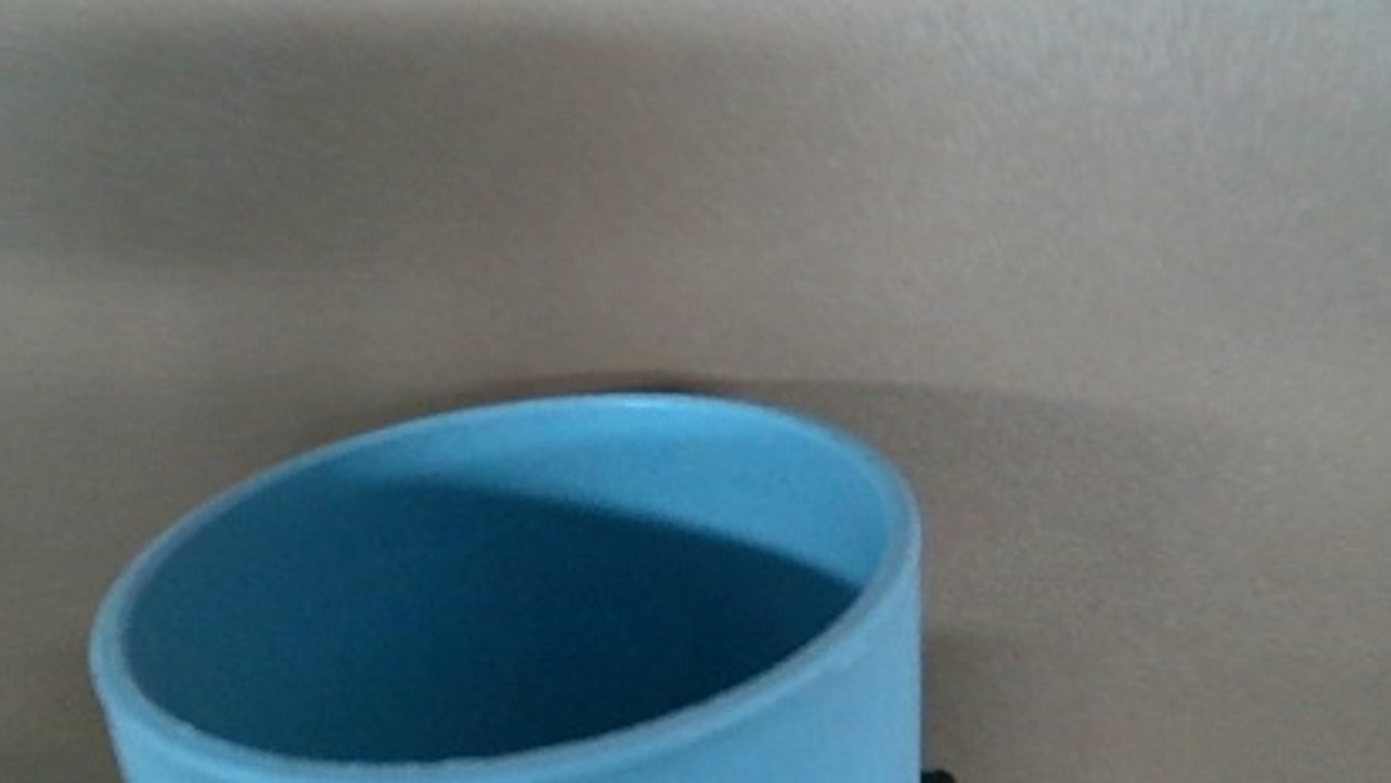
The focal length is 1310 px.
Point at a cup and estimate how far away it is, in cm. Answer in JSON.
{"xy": [512, 710], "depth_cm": 16.7}
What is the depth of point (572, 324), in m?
0.164
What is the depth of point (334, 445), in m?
0.153
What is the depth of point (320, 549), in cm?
15.1
